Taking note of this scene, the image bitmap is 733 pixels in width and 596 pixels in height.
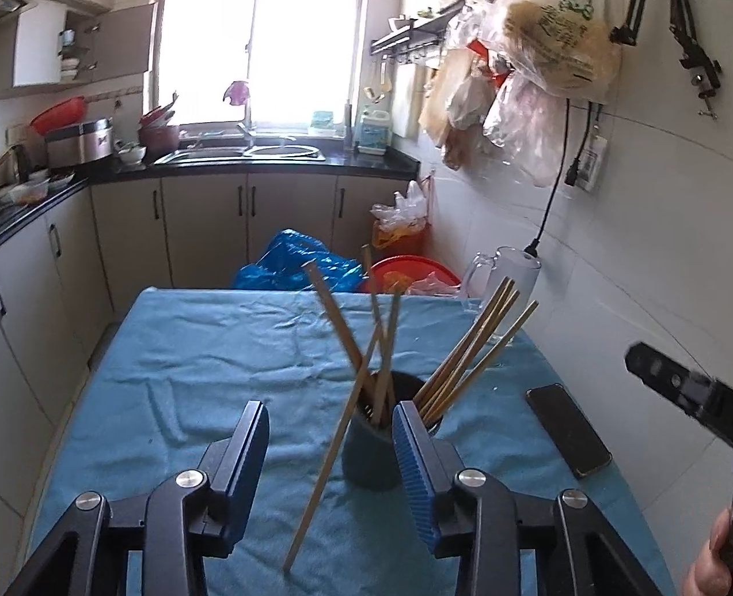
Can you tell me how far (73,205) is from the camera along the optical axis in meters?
1.007

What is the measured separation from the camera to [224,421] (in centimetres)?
35.9

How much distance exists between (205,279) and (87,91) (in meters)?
1.353

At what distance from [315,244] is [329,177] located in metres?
0.533

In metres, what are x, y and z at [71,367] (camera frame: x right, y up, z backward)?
(-1.160, -0.259, -1.019)

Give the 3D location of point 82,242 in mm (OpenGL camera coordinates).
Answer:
(-1168, 255, -1109)

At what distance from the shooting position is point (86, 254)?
116.0 centimetres

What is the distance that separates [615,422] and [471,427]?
352 millimetres

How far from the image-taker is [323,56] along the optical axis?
1626 millimetres

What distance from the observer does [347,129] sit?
1724 millimetres

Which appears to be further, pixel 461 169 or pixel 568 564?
pixel 461 169

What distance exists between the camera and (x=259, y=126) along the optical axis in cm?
174.9

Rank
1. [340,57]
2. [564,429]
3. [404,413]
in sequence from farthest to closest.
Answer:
1. [340,57]
2. [564,429]
3. [404,413]

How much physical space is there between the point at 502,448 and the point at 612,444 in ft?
1.075

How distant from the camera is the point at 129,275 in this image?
4.531ft

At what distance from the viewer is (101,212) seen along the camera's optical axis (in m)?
1.195

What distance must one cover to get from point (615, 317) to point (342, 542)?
23.09 inches

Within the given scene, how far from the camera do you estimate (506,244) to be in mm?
882

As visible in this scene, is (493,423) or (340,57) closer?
(493,423)

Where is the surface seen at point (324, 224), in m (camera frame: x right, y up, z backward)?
(-0.176, 0.315, -1.486)

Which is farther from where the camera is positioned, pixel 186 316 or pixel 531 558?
pixel 186 316

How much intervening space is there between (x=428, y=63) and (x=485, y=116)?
22.34 inches

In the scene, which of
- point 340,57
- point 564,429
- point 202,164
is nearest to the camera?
point 564,429
